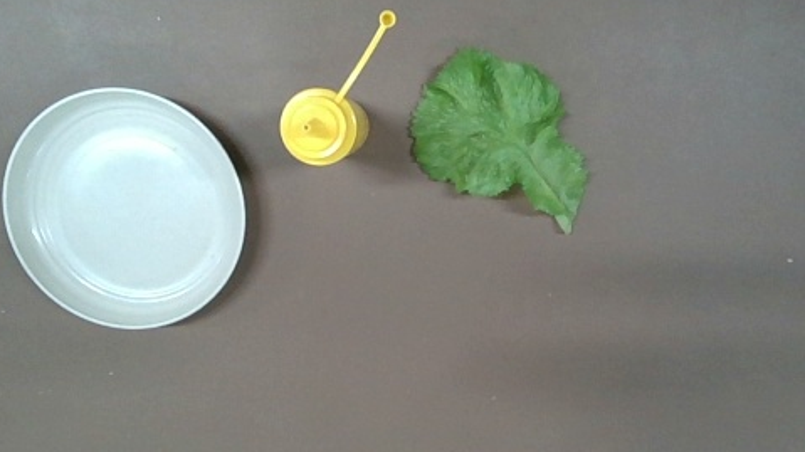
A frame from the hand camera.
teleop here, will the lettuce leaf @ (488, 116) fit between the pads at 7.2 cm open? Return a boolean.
false
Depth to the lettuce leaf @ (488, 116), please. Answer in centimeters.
~52.5 cm
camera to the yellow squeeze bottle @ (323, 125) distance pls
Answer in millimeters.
~389 mm
